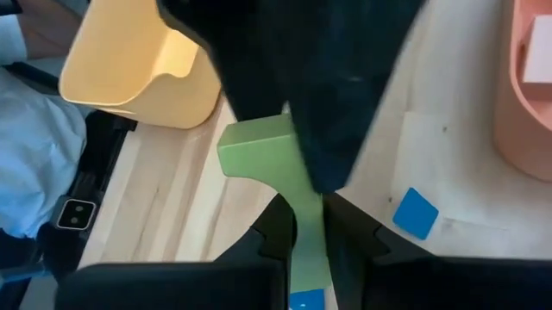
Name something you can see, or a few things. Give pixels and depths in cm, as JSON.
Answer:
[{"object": "yellow-green block", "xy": [308, 220], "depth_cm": 9.3}]

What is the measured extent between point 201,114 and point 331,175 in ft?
1.064

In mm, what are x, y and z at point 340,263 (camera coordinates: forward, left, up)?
(75, -17, -29)

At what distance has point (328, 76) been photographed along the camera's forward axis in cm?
6.8

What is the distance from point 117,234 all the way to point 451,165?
44.2 cm

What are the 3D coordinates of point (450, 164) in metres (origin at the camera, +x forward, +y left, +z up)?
(0.255, -0.160, -0.007)

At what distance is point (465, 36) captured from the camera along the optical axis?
0.281 m

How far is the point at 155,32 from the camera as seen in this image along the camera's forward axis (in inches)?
18.39

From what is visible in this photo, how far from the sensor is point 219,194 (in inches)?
13.92

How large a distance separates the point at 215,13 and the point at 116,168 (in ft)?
1.406

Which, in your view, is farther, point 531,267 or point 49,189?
point 49,189

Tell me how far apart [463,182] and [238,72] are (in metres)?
0.230

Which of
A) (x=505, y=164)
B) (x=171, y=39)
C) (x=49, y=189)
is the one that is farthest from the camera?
(x=49, y=189)

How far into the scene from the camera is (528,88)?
223 millimetres

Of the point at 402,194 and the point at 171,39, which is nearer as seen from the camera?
the point at 402,194

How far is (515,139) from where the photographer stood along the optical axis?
188 mm

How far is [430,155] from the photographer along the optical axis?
0.866ft

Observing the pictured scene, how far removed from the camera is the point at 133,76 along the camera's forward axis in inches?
17.34
